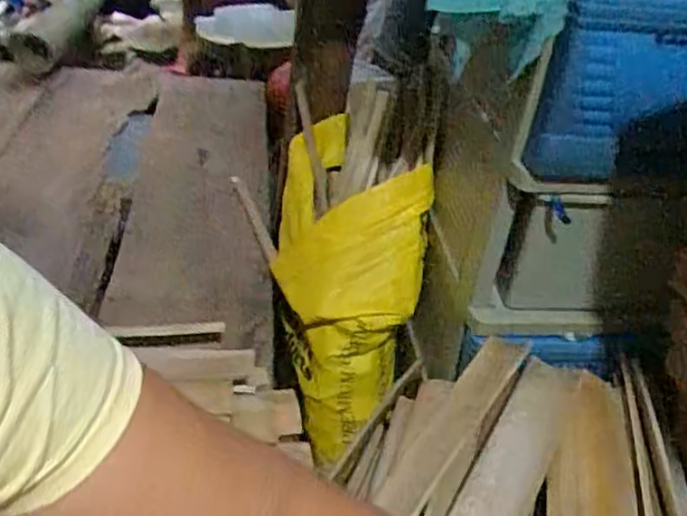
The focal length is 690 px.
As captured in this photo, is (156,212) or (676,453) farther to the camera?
(156,212)

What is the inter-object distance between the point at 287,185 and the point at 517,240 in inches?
18.60

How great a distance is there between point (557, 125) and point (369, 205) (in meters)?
0.332

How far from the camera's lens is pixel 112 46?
271.3 centimetres

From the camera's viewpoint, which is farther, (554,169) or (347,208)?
(347,208)

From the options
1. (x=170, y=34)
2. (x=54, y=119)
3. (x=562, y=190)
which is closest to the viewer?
(x=562, y=190)

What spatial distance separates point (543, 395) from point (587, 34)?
15.54 inches

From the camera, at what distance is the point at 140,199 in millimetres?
1321

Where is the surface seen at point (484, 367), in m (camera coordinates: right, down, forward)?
(0.169, 0.132, 0.831)

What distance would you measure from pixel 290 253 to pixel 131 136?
604 millimetres

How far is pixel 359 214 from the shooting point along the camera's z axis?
3.379 feet

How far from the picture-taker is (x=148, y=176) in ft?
4.672

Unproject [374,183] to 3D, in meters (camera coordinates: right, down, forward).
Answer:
(0.045, -0.108, 1.001)

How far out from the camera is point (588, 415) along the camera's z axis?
75.8 cm

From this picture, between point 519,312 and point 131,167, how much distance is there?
0.909 metres

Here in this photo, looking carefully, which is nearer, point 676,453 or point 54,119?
point 676,453

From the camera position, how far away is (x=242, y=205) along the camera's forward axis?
1285 mm

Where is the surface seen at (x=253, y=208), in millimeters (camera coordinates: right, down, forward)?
(-164, -90, 1262)

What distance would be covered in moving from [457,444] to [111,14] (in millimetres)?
2421

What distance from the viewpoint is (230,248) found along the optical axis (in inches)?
48.42

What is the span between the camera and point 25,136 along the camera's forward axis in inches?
57.84

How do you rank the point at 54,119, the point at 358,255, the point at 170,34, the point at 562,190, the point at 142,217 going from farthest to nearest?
the point at 170,34
the point at 54,119
the point at 142,217
the point at 358,255
the point at 562,190

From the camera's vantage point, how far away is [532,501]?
681 millimetres
